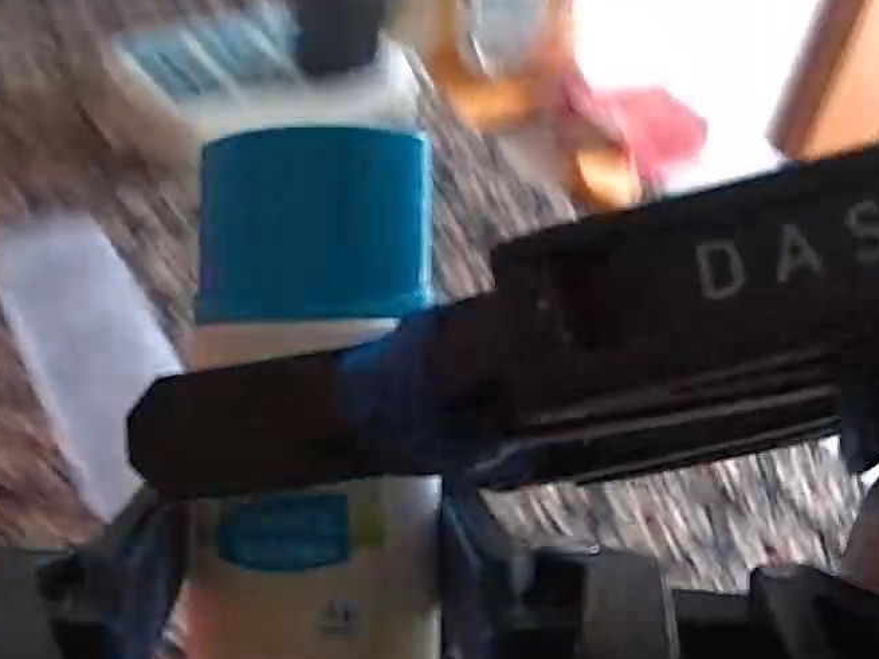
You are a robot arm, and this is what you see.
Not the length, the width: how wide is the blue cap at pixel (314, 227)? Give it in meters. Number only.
0.032
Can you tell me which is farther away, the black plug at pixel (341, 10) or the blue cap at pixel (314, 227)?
black plug
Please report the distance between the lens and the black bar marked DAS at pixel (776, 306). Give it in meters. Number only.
0.091
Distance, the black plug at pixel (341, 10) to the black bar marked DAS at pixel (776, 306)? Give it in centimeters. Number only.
44.3
